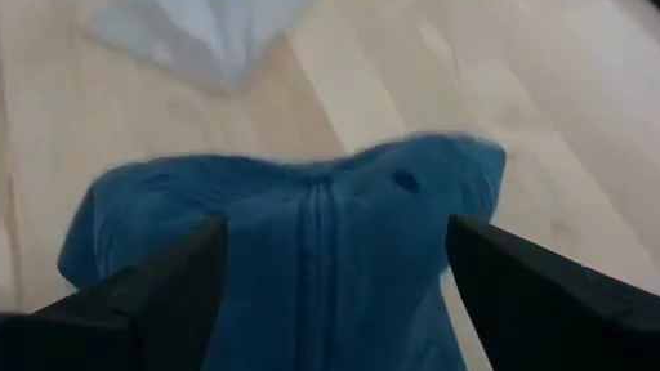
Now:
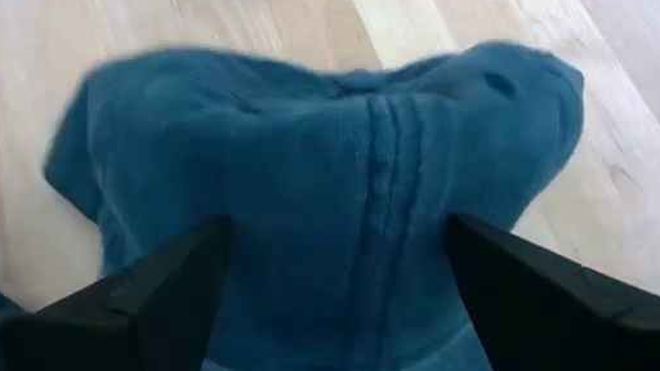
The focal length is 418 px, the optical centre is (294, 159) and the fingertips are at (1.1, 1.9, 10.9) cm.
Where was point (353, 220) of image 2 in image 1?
[290, 300]
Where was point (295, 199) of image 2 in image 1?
[249, 283]
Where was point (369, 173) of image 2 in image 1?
[299, 263]
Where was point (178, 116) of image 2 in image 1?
[161, 223]
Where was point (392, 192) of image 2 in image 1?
[319, 277]
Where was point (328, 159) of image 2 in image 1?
[268, 253]
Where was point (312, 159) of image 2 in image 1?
[257, 254]
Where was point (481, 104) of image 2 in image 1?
[387, 202]
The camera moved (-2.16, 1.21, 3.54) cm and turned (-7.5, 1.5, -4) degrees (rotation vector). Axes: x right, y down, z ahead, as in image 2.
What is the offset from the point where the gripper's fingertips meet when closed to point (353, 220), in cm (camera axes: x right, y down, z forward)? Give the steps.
Same point in image 1: (290, 300)
Lens distortion: small
With the camera's turn undone = (290, 300) rotated by (7.5, -1.5, 4) degrees = (272, 240)
Shift in x = 272 - 353 = -81 px
Pixels from centre = 272 - 294 = -22 px
Depth = (focal length * move right - pixels from centre * move ahead) / shift = (418 * (-2.16) - (-22) * 3.54) / (-81) = (-902.88 - (-77.88)) / (-81) = -825 / (-81) = 10.2 cm
Right of the camera = (x - centre x) * depth / focal length = (353 - 294) * 10.2 / 418 = 1.4 cm
Down from the camera = (y - centre y) * depth / focal length = (220 - 159) * 10.2 / 418 = 1.5 cm
From the fingertips = (right, down, depth) - fingertips = (1.4, 1.5, 10.2) - (1.1, 1.9, 10.9) = (0.3, -0.4, -0.7) cm
Between the fingers? yes
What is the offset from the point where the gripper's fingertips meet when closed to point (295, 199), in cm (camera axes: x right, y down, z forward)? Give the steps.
Same point in image 1: (249, 283)
Lens distortion: small
With the camera's turn undone = (249, 283) rotated by (7.5, -1.5, 4) degrees = (233, 222)
Shift in x = 233 - 295 = -62 px
Pixels from centre = 233 - 294 = -61 px
Depth = (focal length * move right - pixels from centre * move ahead) / shift = (418 * (-2.16) - (-61) * 3.54) / (-62) = (-902.88 - (-215.94)) / (-62) = -686.94 / (-62) = 11.1 cm
Right of the camera = (x - centre x) * depth / focal length = (295 - 294) * 11.1 / 418 = 0.0 cm
Down from the camera = (y - centre y) * depth / focal length = (199 - 159) * 11.1 / 418 = 1.1 cm
From the fingertips = (right, down, depth) - fingertips = (0.0, 1.1, 11.1) - (1.1, 1.9, 10.9) = (-1.1, -0.8, 0.2) cm
Between the fingers? yes
